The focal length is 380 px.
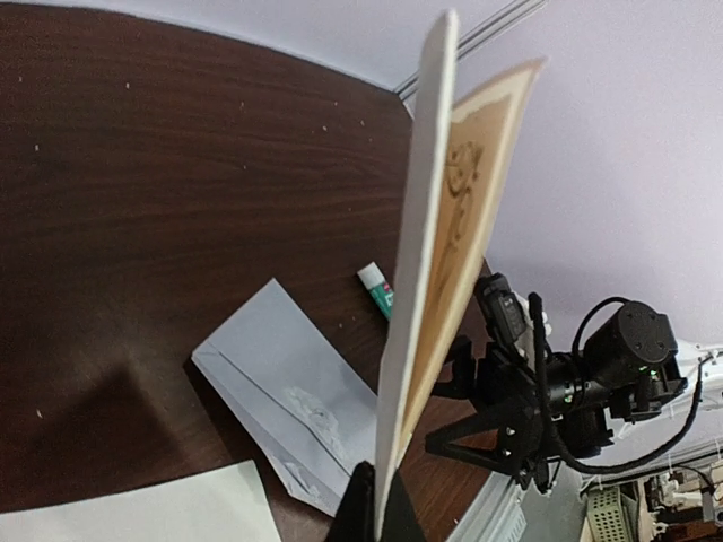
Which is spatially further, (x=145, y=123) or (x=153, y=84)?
(x=153, y=84)

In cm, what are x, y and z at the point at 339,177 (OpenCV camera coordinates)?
(-4.2, -13.7, 48.4)

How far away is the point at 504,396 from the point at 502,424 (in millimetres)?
42

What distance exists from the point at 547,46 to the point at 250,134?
63.9 centimetres

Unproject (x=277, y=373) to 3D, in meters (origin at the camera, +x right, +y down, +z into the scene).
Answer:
(-0.078, 0.075, 0.304)

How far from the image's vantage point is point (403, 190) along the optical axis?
602mm

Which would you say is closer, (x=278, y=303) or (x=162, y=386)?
(x=162, y=386)

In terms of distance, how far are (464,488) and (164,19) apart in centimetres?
70.6

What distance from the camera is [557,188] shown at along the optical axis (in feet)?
2.230

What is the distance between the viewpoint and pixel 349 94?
0.611 metres

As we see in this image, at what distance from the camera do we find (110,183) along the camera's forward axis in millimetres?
252

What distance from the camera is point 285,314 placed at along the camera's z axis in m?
0.336

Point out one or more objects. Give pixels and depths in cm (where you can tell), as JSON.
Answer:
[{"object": "glue stick", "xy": [376, 288], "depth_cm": 41.9}, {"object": "letter", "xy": [420, 282]}]

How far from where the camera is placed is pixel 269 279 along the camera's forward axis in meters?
0.340

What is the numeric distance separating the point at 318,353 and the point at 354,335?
0.055 metres

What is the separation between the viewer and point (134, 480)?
0.189 metres

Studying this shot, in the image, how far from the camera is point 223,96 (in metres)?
0.384

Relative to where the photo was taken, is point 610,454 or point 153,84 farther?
point 610,454
